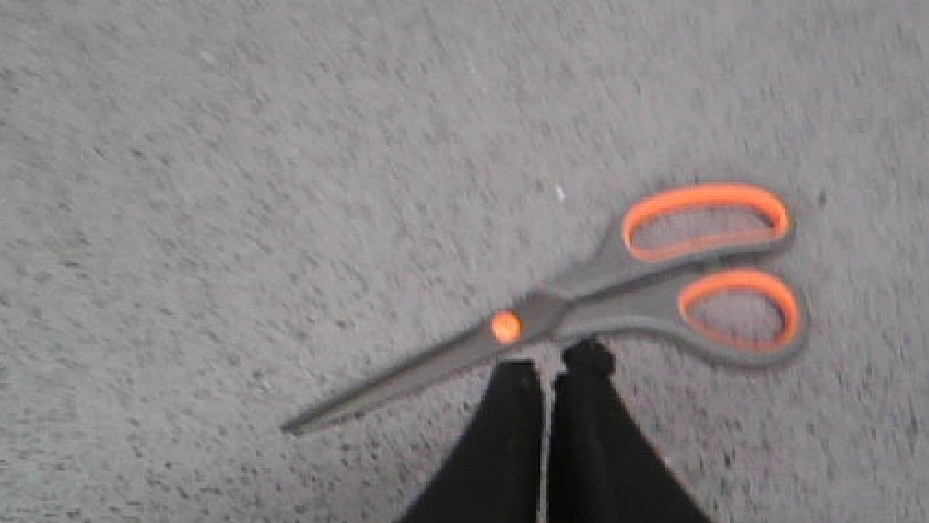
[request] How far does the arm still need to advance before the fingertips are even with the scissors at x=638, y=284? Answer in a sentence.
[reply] To be level with the scissors at x=638, y=284, the gripper must still advance 8.2 in.
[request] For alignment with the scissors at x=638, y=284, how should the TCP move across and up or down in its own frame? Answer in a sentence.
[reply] The in-plane displacement from the gripper axis to the scissors at x=638, y=284 amounts to 1.4 in to the right and 3.5 in down.
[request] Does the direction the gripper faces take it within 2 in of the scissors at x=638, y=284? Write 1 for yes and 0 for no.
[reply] 0
